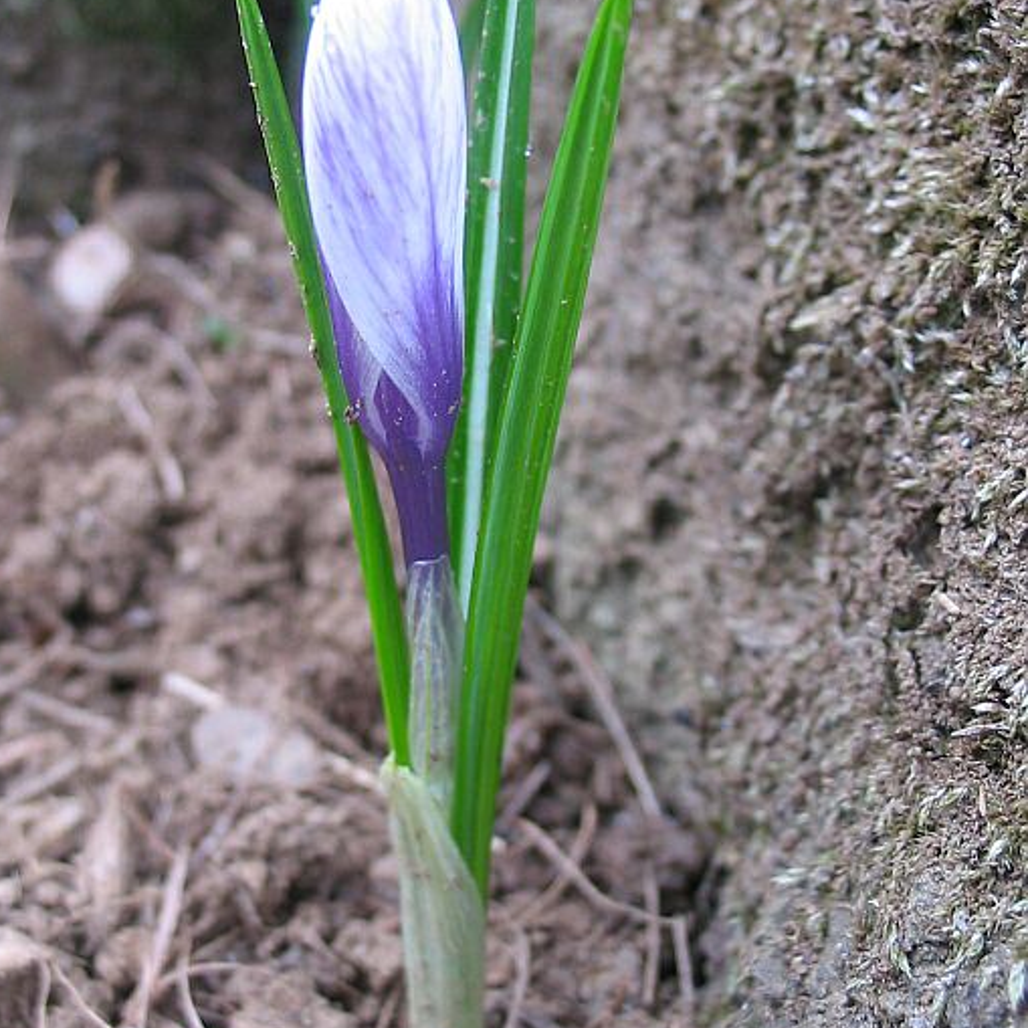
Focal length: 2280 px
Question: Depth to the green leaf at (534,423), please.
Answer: 15.2 centimeters

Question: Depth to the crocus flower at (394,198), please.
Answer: 14.2 centimeters

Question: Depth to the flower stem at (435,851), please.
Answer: 16.1 centimeters

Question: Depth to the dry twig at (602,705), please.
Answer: 20.4 centimeters

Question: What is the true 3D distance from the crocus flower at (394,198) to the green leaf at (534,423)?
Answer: 2.0 centimeters

